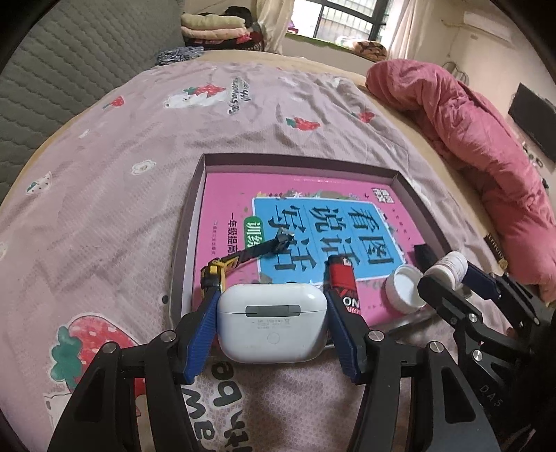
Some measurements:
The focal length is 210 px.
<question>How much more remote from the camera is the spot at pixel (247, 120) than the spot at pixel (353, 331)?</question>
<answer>10.9 inches</answer>
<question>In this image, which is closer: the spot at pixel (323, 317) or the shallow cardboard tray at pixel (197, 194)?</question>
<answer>the spot at pixel (323, 317)</answer>
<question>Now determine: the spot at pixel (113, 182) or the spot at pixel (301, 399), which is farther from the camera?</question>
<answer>the spot at pixel (113, 182)</answer>
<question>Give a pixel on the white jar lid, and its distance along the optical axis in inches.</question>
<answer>(405, 288), 7.4 inches</answer>
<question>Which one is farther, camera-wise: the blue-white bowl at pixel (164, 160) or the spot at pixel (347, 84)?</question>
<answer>blue-white bowl not visible</answer>
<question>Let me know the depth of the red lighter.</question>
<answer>7.0 inches</answer>
